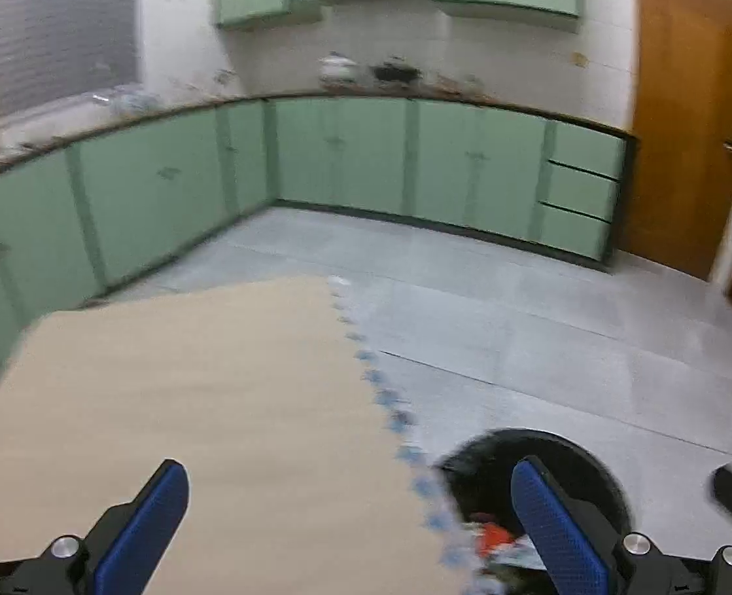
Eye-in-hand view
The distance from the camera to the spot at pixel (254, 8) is 2.1 m.
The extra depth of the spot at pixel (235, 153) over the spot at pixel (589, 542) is 2.1 m.
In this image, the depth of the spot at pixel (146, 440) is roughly 0.3 m.
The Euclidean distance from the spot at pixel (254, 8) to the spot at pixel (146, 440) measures 2.7 m.
